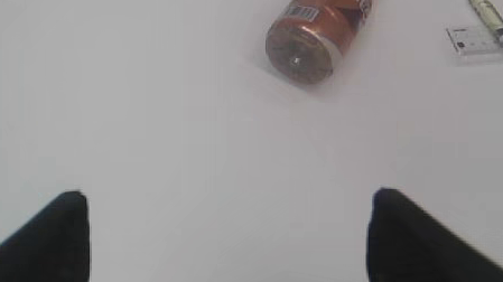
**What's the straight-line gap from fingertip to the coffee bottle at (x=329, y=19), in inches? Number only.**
11.5

